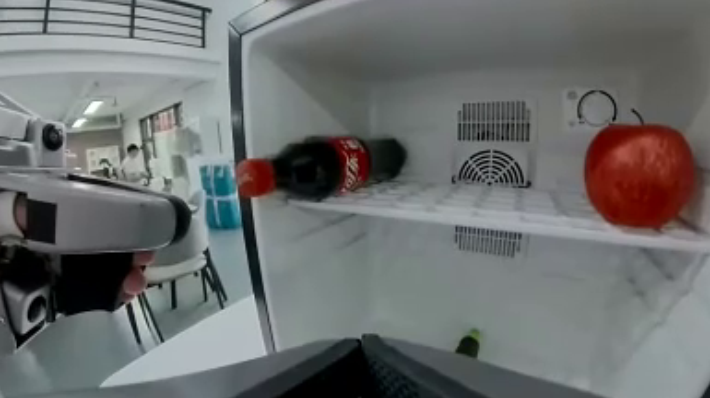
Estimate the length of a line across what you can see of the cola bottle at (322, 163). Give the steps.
Actual size ≈ 5.7 cm
Edge pixels: (322, 137), (322, 199)
Apparent size = 199 - 137 = 62 px
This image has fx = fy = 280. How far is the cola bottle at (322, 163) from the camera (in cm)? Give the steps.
Depth = focal length * actual size / apparent size = 280 * 5.7 / 62 = 25.7 cm
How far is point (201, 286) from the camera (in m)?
2.02
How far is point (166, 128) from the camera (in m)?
4.58
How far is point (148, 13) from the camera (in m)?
3.12
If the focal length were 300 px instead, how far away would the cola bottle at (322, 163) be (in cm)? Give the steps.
Depth = focal length * actual size / apparent size = 300 * 5.7 / 62 = 27.6 cm
